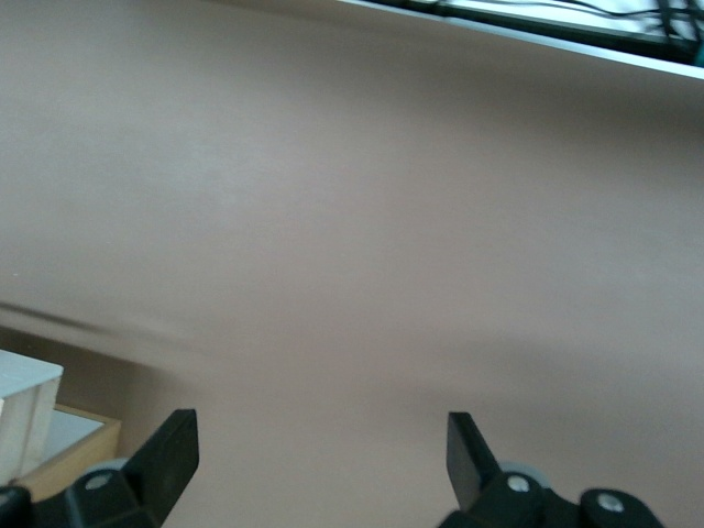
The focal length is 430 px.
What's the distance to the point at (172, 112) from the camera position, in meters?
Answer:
About 0.51 meters from the camera.
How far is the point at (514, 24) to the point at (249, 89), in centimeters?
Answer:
Around 32 centimeters, point to point.
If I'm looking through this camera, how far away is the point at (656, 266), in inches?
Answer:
About 19 inches.
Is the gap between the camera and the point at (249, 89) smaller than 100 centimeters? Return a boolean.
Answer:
true
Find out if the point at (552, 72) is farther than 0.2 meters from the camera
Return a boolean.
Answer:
true
